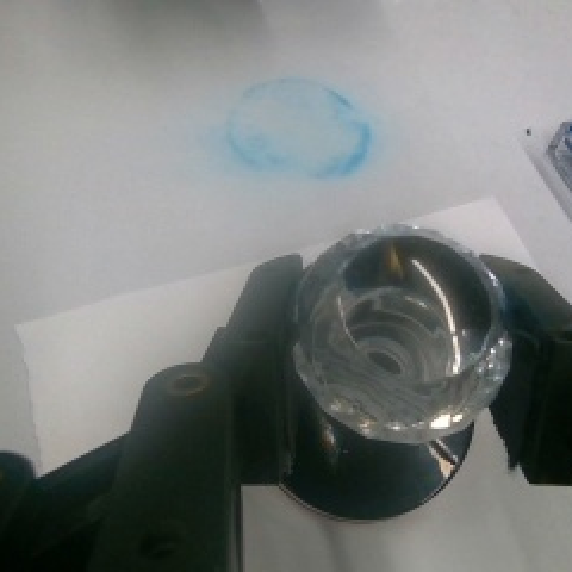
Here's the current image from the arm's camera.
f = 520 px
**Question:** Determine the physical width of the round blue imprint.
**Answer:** about 48 millimetres

